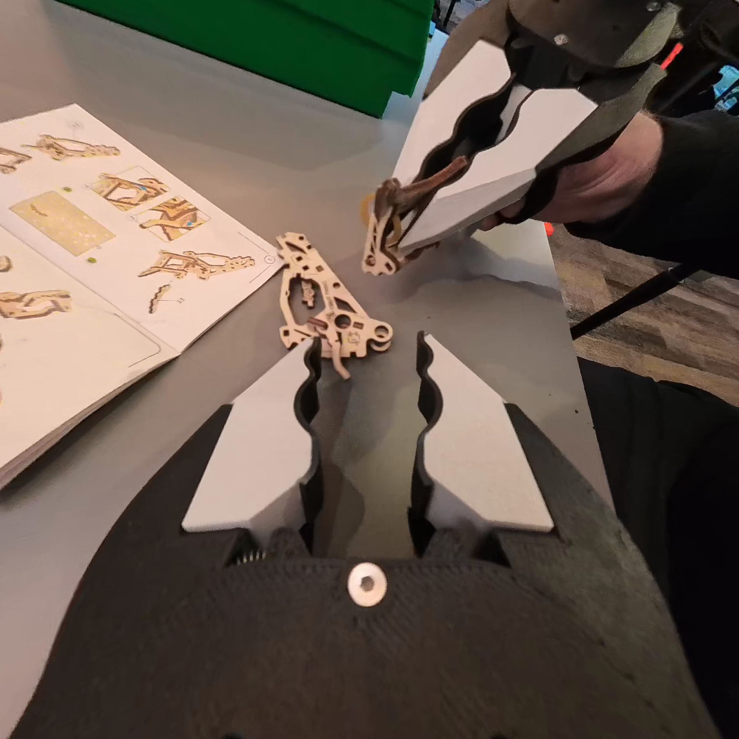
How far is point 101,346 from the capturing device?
137 millimetres

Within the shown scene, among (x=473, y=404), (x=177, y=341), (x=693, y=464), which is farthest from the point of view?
(x=693, y=464)

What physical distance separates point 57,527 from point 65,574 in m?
0.017

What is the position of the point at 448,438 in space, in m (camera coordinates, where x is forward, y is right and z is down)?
(0.080, 0.021, 0.018)

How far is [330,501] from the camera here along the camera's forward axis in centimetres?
14.9

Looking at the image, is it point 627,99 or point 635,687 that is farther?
point 627,99

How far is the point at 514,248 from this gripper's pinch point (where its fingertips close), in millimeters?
208

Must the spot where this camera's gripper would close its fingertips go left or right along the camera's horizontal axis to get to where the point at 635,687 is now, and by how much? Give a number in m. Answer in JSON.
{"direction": "right", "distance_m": 0.034}

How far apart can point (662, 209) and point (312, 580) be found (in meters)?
0.298

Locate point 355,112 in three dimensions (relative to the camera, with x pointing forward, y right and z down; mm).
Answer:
(291, -13, -241)

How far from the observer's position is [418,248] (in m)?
0.147

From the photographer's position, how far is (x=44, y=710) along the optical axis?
0.041 m

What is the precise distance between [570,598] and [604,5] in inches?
8.98

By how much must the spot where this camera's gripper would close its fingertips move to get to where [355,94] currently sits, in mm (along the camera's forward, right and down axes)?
(128, -12, -232)

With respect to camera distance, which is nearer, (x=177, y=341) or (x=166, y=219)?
(x=177, y=341)

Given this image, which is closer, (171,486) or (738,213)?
(171,486)

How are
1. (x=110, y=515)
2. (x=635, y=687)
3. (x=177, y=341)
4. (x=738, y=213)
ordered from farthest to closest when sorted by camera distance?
(x=738, y=213) > (x=177, y=341) > (x=110, y=515) > (x=635, y=687)

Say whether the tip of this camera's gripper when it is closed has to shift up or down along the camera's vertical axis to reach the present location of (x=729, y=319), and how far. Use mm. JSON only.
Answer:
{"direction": "up", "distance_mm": 297}

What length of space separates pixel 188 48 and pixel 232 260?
8.46 inches

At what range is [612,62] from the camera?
132mm

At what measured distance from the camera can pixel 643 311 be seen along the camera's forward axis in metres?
1.639

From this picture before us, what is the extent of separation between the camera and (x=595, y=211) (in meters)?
0.215

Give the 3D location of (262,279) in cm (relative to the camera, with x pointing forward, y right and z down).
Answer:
(18.6, -6.4, -5.4)

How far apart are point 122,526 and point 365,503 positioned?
11.0 centimetres

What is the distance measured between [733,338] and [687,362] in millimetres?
616

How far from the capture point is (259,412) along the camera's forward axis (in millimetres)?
89

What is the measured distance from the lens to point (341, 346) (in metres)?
0.179
